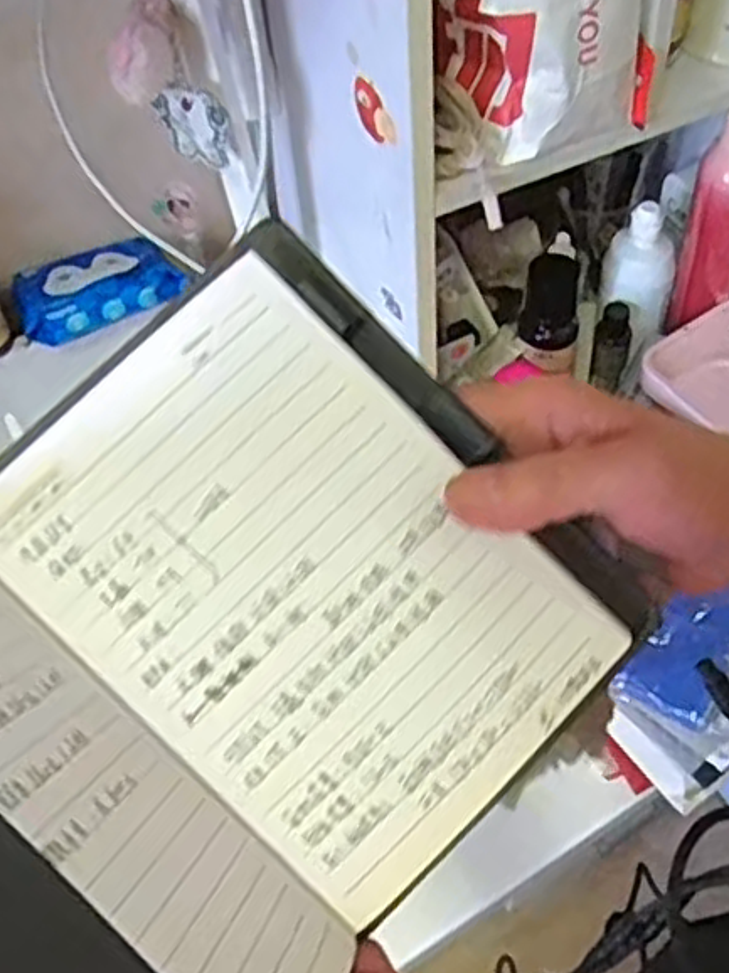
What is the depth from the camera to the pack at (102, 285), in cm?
79.4
